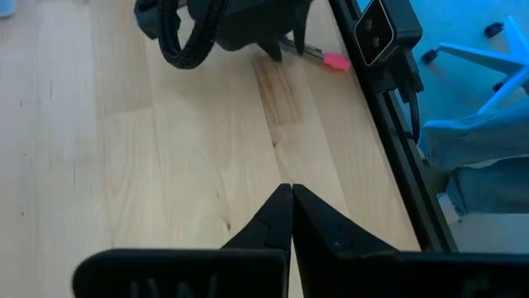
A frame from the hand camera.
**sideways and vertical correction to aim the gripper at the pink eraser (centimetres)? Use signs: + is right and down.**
[+5.5, -5.0]

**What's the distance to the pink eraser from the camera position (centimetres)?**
25.6

